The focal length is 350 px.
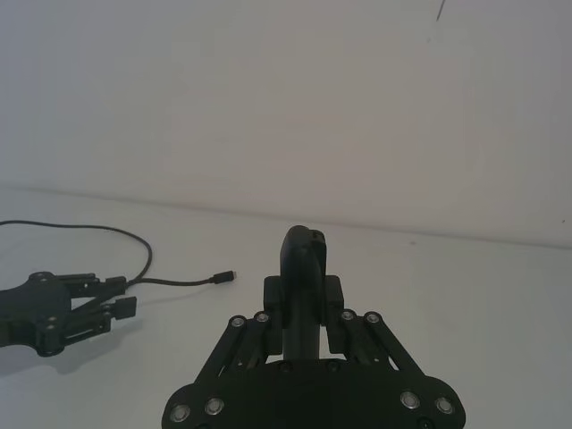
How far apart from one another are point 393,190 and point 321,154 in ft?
0.408

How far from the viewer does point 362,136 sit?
1.675 ft

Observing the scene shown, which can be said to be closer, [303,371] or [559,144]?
[303,371]

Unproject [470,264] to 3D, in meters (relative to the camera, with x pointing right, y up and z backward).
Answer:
(0.236, -0.064, -0.451)

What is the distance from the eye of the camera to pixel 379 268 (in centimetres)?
44.0

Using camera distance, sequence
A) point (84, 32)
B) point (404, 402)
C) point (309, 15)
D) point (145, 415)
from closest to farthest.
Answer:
point (404, 402)
point (145, 415)
point (309, 15)
point (84, 32)

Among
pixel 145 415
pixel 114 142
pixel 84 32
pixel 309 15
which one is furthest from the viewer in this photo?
pixel 114 142

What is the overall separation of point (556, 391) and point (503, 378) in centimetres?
4.1

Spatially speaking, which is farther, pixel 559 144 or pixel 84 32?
pixel 84 32

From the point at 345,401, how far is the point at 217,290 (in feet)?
1.086

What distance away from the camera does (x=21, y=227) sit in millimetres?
549

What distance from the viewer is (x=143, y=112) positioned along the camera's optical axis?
1.888ft

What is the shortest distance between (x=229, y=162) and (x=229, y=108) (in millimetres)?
90

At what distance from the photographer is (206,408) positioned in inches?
3.79

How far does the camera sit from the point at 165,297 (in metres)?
0.402

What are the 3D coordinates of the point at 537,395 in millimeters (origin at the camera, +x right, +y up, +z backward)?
(211, -153, -293)

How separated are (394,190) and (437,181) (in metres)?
0.062

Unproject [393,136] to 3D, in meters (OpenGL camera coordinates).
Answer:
(0.151, 0.112, -0.499)

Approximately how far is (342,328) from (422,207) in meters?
0.435

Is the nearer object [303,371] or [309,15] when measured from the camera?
[303,371]

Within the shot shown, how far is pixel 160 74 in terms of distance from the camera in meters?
0.535

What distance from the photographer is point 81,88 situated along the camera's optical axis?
575 millimetres

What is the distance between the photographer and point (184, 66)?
0.520m
